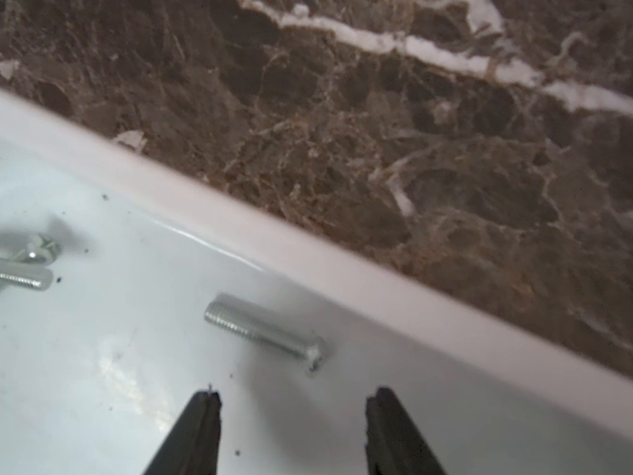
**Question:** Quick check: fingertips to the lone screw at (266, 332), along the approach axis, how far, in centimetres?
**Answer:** 2.1 centimeters

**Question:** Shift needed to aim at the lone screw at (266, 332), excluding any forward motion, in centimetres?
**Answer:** Left 0.6 centimeters and up 0.3 centimeters

